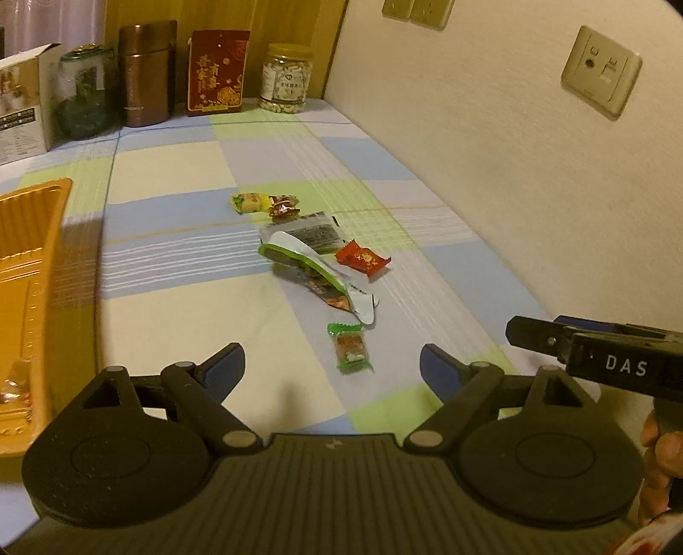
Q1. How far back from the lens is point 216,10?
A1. 17.1 inches.

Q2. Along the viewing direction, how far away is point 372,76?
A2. 21.3 inches.

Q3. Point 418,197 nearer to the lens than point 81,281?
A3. No.

